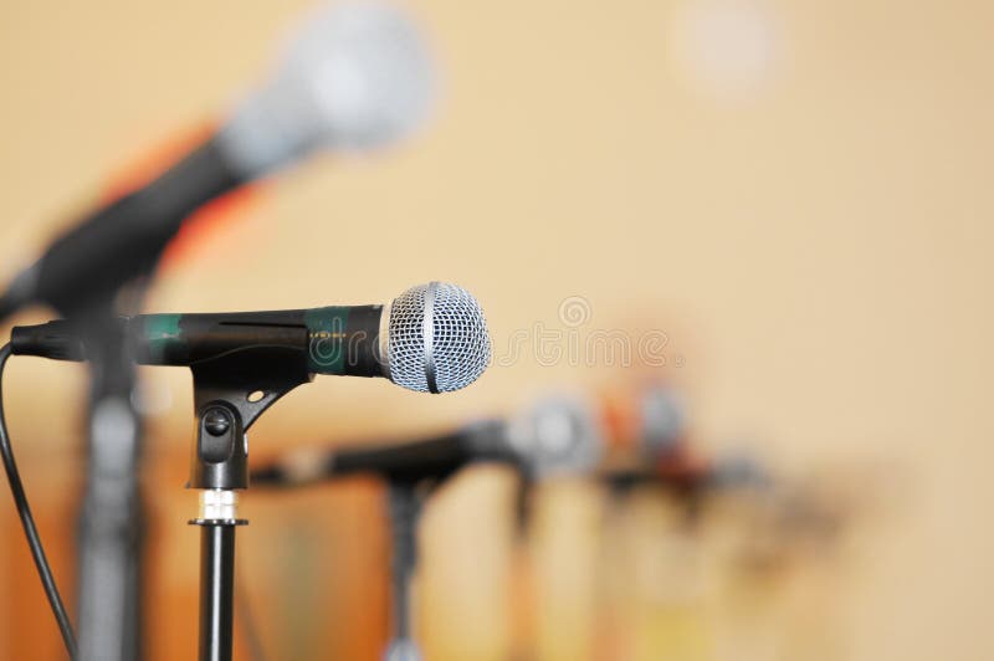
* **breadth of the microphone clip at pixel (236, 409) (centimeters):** 3.3
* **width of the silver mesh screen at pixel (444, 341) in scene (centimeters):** 5.0
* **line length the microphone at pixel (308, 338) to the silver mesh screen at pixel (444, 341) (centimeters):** 6.6
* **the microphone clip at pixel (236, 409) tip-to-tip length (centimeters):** 7.6
